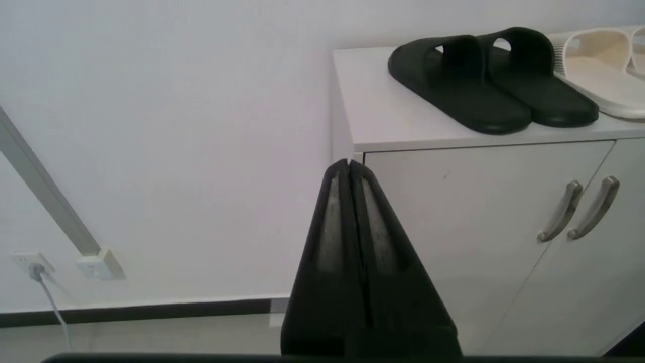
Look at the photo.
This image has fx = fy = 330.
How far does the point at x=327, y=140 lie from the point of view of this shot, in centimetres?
I'd estimate 57.3 cm.
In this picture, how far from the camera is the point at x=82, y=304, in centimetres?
The camera is 83.2 cm from the point at x=82, y=304.
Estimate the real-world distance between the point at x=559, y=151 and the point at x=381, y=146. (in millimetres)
roughly 168 mm
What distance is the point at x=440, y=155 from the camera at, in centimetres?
The camera is 28.4 cm from the point at x=440, y=155.
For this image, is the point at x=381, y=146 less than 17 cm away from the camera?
no
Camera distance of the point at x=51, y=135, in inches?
It's roughly 21.3 in from the lens.
